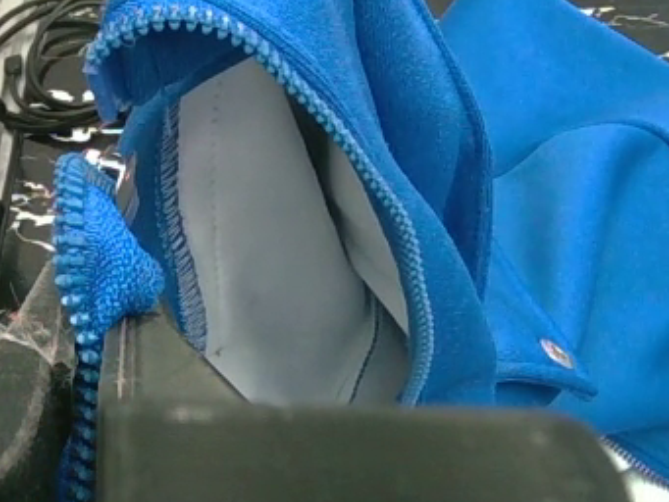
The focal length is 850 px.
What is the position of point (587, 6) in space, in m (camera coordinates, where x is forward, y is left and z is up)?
(0.737, -0.202, 0.201)

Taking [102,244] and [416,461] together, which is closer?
[416,461]

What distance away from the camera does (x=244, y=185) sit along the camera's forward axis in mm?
148

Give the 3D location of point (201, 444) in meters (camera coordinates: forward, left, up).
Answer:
(0.034, 0.005, -0.008)

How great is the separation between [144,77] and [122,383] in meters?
0.054

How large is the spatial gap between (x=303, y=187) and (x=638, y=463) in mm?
314

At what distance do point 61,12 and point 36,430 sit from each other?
693 mm

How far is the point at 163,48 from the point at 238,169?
0.099 feet

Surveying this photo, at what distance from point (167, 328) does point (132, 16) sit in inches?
1.73

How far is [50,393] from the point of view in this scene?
83mm

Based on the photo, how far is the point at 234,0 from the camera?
0.123 meters

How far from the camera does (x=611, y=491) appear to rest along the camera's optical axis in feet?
0.118

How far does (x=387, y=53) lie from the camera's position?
0.541 feet

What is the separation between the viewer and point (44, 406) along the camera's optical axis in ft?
0.261

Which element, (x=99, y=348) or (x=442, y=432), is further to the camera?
(x=99, y=348)

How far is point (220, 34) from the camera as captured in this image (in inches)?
4.59

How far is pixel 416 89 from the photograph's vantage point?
170mm

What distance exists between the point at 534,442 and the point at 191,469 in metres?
0.014

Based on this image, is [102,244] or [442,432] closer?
[442,432]

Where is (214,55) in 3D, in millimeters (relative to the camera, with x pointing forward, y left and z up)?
(127, 18, 30)

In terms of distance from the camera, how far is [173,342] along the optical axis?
0.100m
